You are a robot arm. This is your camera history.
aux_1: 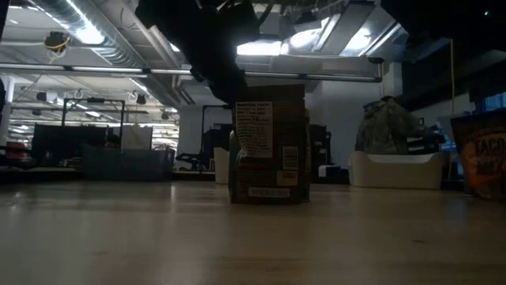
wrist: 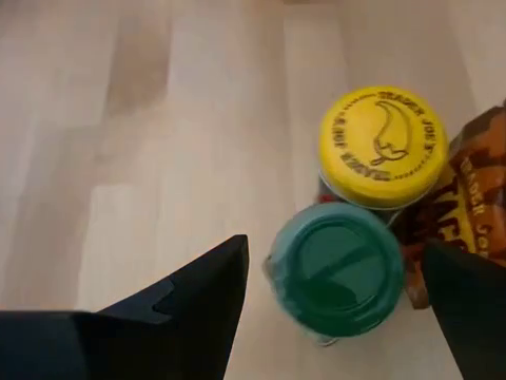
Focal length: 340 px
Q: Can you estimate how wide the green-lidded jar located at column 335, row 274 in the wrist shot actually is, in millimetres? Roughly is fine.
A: Approximately 44 mm.
